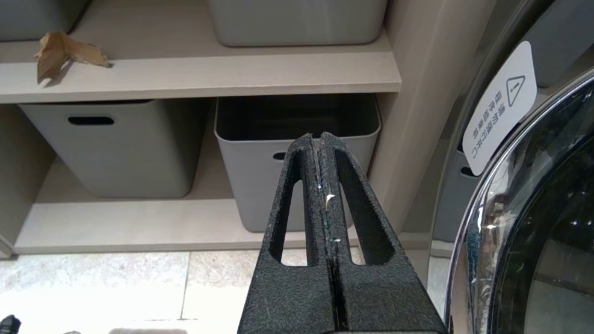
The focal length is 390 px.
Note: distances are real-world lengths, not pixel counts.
d(the spot at pixel [456, 1], the spot at pixel [399, 50]): 13.9 cm.
estimated depth of the spot at pixel [399, 50]: 50.9 cm.
the spot at pixel [262, 14] camera depth: 50.1 cm.
the spot at pixel [102, 279] observed depth: 80.6 cm.
the spot at pixel [456, 1] z distance from camera: 37.2 cm.
the spot at pixel [92, 183] depth: 82.3 cm.
